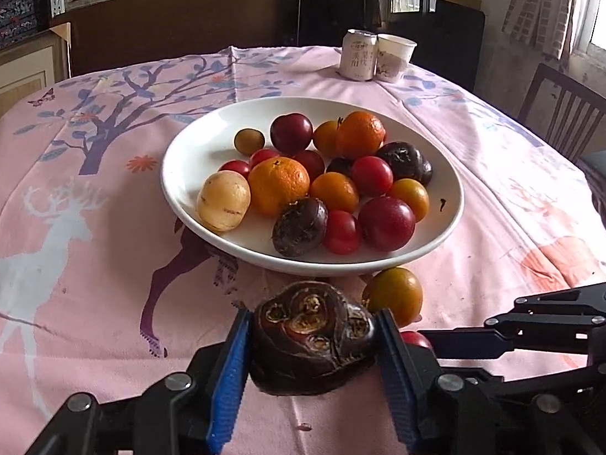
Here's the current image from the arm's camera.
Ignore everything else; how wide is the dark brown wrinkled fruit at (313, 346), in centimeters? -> 4.1
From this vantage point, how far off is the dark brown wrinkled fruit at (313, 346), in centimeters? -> 10.0
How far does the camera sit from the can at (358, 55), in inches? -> 21.3
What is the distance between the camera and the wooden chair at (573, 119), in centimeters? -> 74.0
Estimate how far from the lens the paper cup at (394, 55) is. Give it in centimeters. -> 54.4
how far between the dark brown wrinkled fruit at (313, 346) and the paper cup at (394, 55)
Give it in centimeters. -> 58.9
